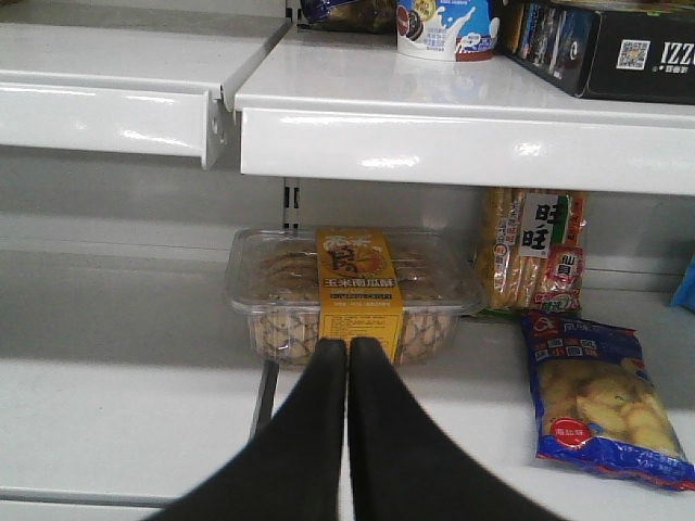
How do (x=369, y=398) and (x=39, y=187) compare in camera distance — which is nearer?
(x=369, y=398)

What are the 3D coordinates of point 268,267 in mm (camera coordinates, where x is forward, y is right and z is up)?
(514, -75, -23)

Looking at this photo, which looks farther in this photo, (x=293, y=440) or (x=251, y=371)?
(x=251, y=371)

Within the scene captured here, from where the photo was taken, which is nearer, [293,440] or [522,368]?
[293,440]

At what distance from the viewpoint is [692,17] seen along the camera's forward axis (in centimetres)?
24.5

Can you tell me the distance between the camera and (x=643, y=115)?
0.775 feet

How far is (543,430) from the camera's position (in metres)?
0.43

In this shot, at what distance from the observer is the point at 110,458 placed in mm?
420

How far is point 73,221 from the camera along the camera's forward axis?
670mm

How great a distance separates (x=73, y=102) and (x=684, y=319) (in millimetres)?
667

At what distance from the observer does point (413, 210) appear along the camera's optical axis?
25.76 inches

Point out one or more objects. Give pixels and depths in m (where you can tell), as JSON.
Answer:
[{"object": "clear cookie box", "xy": [353, 288]}, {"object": "blue snack bag", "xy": [597, 396], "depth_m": 0.455}]

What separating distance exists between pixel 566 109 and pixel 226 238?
0.51m

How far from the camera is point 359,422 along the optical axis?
0.09 metres

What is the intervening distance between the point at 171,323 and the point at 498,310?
0.36 meters

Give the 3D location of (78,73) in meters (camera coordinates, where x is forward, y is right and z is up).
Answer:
(0.257, -0.127, 0.081)

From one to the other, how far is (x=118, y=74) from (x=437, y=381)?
0.39 m

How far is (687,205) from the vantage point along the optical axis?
650 millimetres
